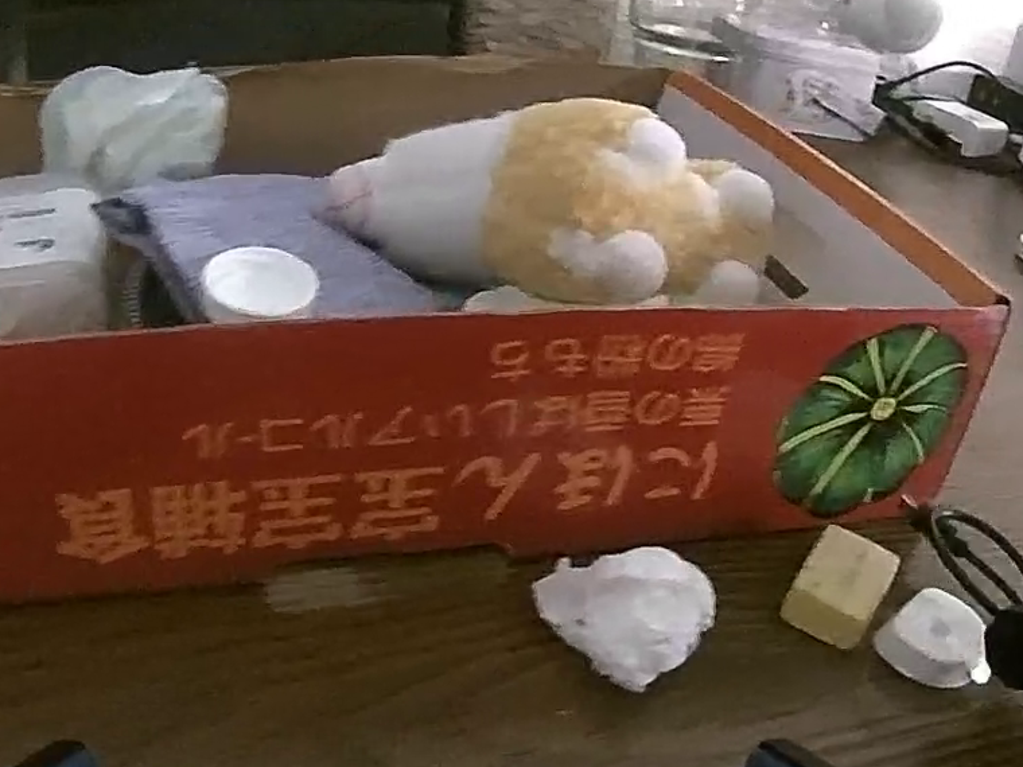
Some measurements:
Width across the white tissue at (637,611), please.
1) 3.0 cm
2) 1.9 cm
1
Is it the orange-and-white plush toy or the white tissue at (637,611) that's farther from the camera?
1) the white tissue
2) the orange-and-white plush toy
2
